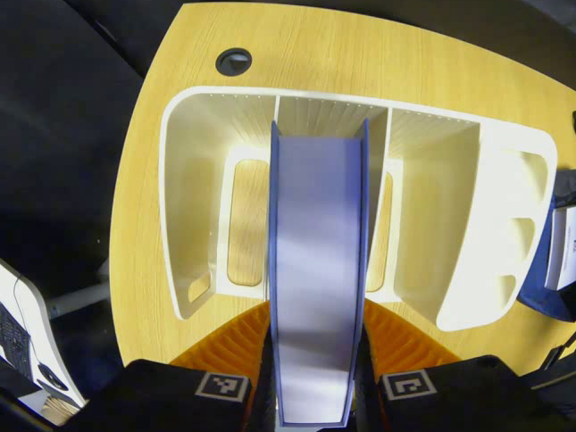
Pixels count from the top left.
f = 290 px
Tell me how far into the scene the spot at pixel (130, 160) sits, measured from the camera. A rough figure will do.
36 cm
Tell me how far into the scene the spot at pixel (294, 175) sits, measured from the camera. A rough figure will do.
11 cm
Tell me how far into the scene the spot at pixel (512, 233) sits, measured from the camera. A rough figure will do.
20 cm
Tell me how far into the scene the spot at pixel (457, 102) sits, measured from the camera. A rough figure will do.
35 cm
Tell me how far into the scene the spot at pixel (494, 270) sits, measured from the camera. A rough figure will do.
21 cm
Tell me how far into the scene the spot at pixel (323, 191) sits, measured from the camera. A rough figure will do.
11 cm
